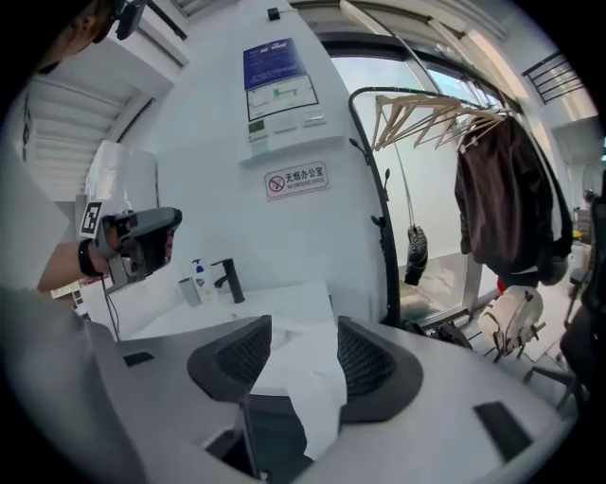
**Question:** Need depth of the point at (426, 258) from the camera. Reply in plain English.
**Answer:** The distance from the camera to the point at (426, 258) is 15.1 inches.

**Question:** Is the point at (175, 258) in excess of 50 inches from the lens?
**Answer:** No

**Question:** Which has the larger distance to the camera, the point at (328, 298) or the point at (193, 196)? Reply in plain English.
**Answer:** In terms of distance to the camera, between the point at (328, 298) and the point at (193, 196) the larger belongs to the point at (193, 196).

